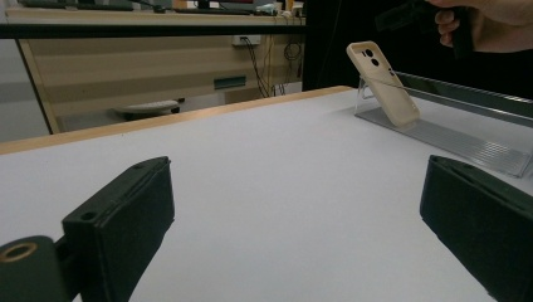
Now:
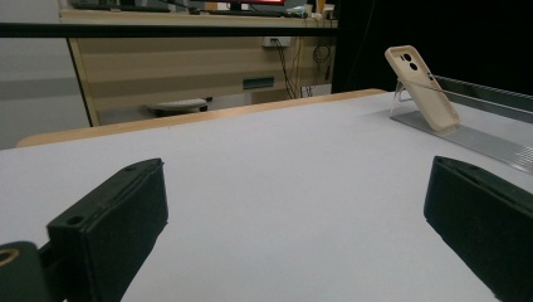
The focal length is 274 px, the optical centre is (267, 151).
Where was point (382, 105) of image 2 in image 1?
[348, 102]
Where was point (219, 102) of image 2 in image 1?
[192, 103]
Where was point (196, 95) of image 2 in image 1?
[167, 96]
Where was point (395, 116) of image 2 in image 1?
[359, 113]
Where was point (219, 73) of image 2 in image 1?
[188, 73]
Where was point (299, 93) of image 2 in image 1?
[272, 92]
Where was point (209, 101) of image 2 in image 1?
[181, 102]
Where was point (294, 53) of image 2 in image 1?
[265, 51]
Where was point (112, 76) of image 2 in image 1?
[72, 79]
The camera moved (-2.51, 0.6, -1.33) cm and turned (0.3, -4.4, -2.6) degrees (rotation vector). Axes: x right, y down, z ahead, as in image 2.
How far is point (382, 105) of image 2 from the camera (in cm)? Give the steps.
Match in image 1: (348, 102)
Lens distortion: small
Corrected for the turn = (348, 102) rotated by (-0.3, 4.4, 2.6) degrees = (374, 107)
Disparity in x = 374 - 382 = -8 px, too small to triangulate
Depth by eye: about 57.9 cm
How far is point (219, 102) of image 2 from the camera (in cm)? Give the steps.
Match in image 1: (192, 103)
Lens distortion: small
Corrected for the turn = (192, 103) rotated by (-0.3, 4.4, 2.6) degrees = (216, 102)
Disparity in x = 216 - 219 = -3 px, too small to triangulate
Depth by eye: about 223.4 cm
